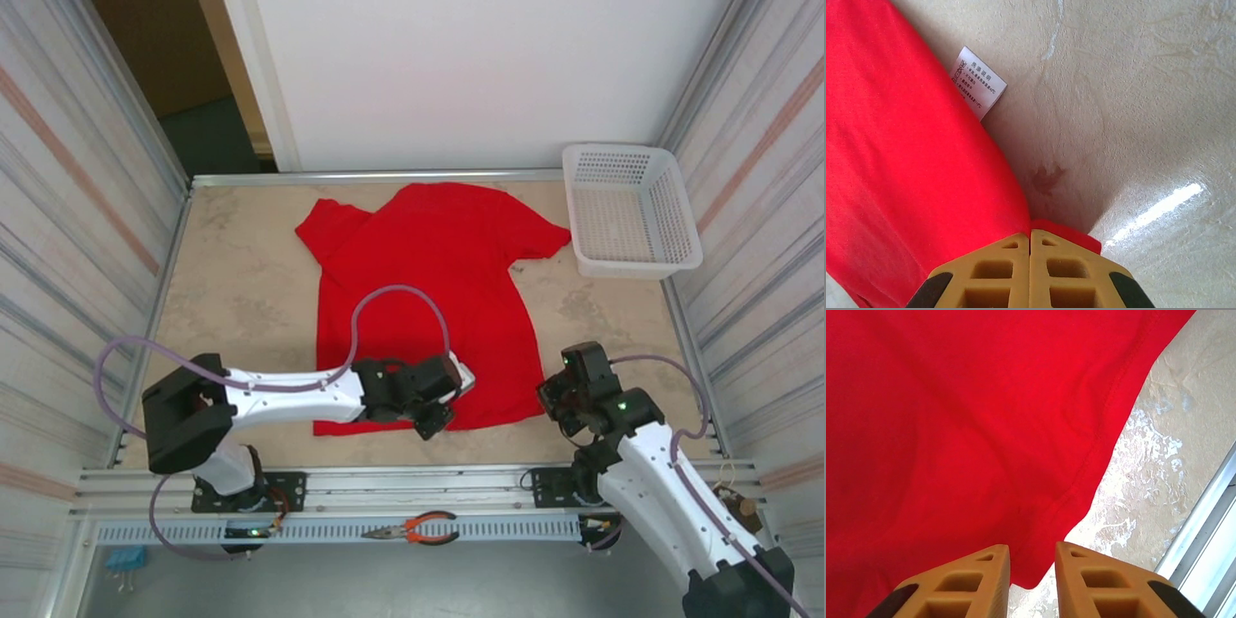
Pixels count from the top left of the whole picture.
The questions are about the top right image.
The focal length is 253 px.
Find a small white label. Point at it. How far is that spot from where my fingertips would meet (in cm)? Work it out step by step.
Where the fingertips would meet: at (1031, 243), depth ≈ 9.4 cm
Small white label: at (978, 83), depth ≈ 13.0 cm
Forward = object depth − fingertip depth = 13.0 − 9.4 = 3.6 cm
Right of the fingertips ≈ -2.7 cm
Down from the fingertips ≈ -7.0 cm
Total distance = √(forward² + right² + down²) = √(3.6² + (-2.7)² + (-7.0)²) = 8.3 cm
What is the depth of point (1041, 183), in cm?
13.4
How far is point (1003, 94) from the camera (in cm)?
12.6
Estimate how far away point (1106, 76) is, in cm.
9.9
